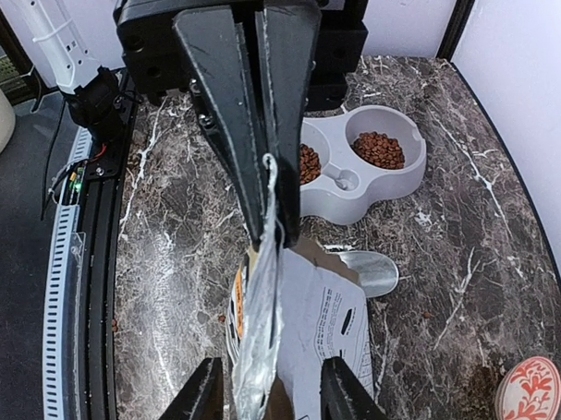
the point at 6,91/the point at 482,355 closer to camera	point at 482,355
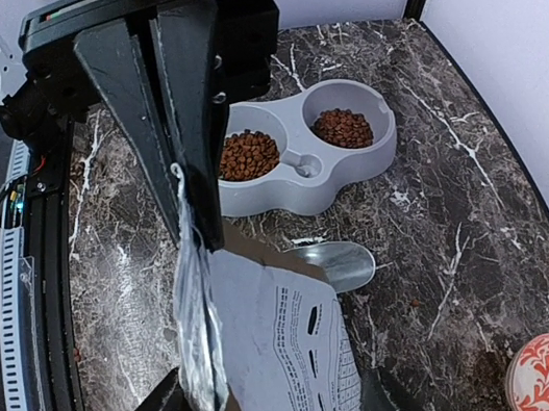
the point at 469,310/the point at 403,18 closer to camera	point at 469,310
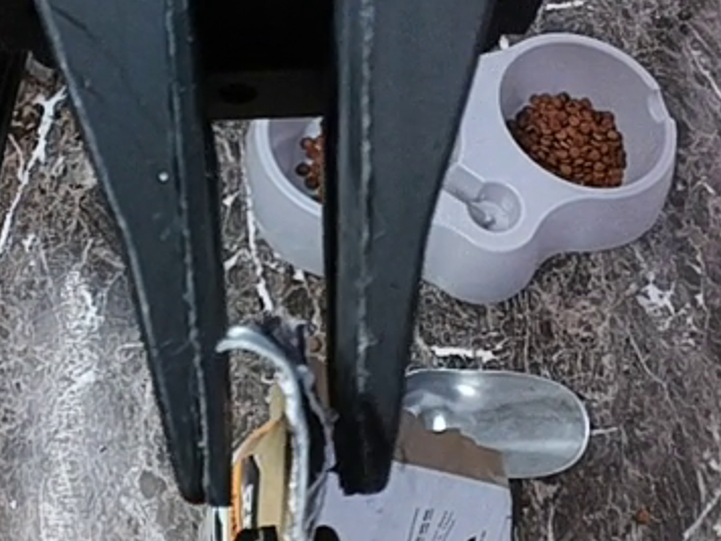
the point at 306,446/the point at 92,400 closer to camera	point at 306,446
